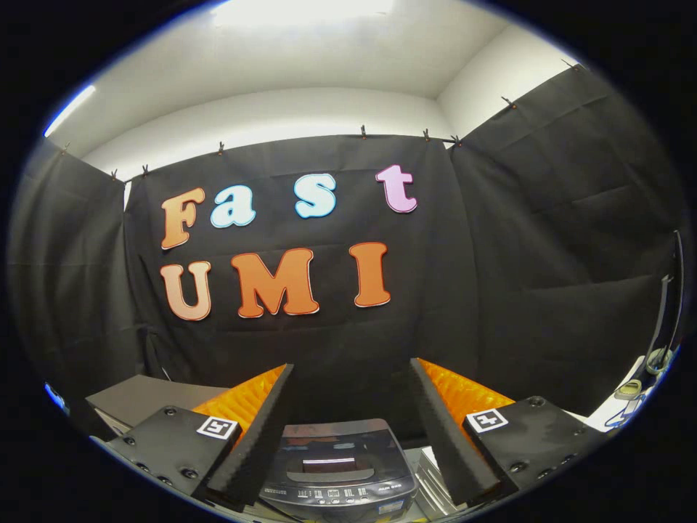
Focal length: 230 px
farther one between the spot at (x=538, y=213) and the spot at (x=260, y=182):
The spot at (x=260, y=182)
the spot at (x=306, y=116) or the spot at (x=166, y=264) in front:
The spot at (x=166, y=264)
the spot at (x=487, y=120) camera distance:
90.6 cm
the spot at (x=251, y=200) z distance from camera:
102.2 cm
the spot at (x=360, y=378) depth from viewpoint:
95.5 cm
